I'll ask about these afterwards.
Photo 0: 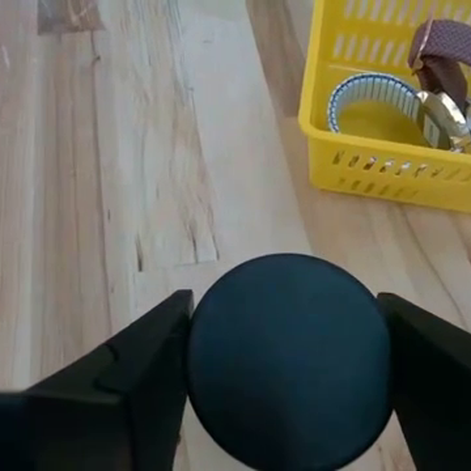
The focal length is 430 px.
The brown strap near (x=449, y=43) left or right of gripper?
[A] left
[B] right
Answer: [B] right
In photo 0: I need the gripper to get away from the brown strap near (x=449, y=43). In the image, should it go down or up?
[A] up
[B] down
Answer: [B] down
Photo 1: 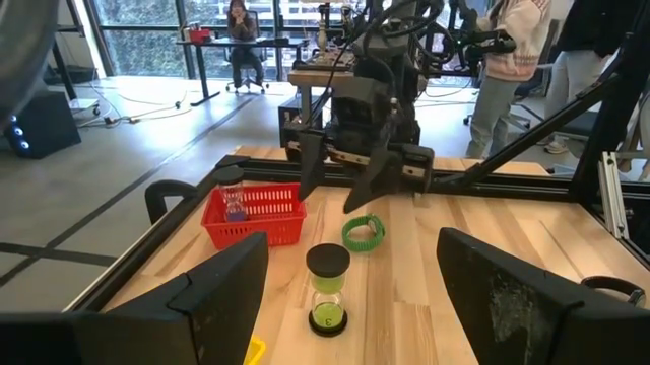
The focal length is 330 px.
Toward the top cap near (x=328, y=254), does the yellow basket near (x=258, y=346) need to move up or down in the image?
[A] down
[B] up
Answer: [B] up
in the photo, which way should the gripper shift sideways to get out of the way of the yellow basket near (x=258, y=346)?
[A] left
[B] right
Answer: [B] right
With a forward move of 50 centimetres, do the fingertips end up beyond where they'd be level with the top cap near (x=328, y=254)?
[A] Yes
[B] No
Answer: [A] Yes
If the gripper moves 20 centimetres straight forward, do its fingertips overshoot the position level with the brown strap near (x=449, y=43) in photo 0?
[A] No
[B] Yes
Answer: [B] Yes
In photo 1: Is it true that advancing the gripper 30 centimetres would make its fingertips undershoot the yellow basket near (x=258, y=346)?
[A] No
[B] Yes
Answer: [A] No
